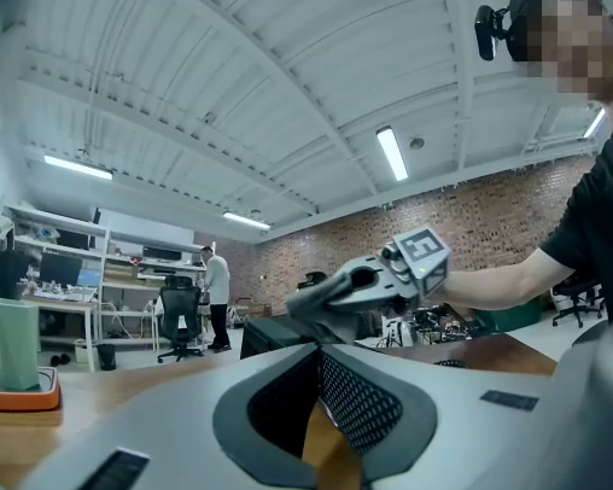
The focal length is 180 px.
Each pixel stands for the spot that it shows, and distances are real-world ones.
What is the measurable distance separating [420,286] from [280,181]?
3.355 meters

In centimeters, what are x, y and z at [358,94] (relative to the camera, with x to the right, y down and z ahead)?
(55.5, -171.0, 168.3)

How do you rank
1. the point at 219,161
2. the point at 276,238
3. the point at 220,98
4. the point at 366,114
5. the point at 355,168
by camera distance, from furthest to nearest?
the point at 276,238
the point at 355,168
the point at 219,161
the point at 366,114
the point at 220,98

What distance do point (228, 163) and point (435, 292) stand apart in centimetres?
289.5

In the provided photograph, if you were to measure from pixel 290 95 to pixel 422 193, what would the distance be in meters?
2.985

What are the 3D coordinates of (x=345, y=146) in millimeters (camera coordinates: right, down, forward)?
(530, -1390, 2357)

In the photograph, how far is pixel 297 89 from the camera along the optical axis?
4.934 feet

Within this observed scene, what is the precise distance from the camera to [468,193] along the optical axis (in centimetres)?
269.0

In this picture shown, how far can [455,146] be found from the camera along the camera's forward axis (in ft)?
7.617

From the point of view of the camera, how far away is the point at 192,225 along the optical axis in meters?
3.712

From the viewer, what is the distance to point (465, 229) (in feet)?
8.683

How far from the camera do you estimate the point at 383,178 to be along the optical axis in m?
3.263

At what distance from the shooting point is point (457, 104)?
157.0 cm

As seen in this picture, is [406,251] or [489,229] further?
[489,229]

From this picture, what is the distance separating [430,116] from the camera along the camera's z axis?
185.4cm

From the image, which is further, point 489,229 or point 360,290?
point 489,229

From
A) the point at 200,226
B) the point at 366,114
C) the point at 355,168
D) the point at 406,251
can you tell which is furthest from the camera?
the point at 200,226

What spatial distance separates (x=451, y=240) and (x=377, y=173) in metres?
1.888

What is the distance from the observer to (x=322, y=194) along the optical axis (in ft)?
12.546

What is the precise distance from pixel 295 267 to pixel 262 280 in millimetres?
1140

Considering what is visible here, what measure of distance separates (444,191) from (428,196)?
33.7 cm

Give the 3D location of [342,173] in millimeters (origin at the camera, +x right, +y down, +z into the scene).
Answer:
(622, -1294, 3109)

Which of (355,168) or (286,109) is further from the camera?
(355,168)
